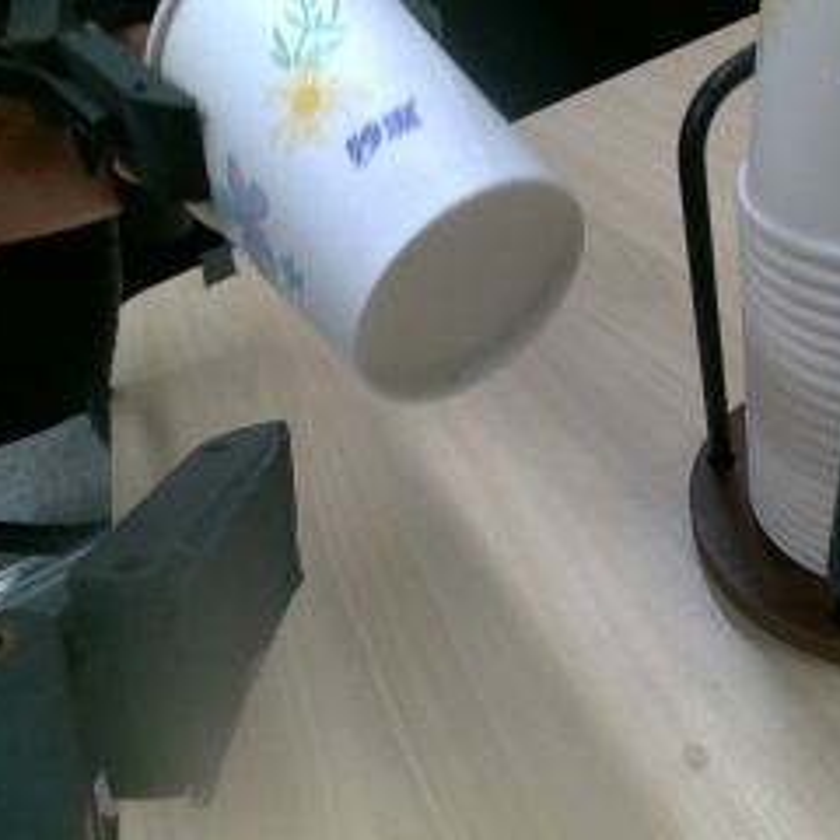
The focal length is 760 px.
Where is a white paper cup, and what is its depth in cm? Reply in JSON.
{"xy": [397, 211], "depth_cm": 12.6}
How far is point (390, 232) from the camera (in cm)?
12.6
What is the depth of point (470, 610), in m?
0.24
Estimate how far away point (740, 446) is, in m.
0.24
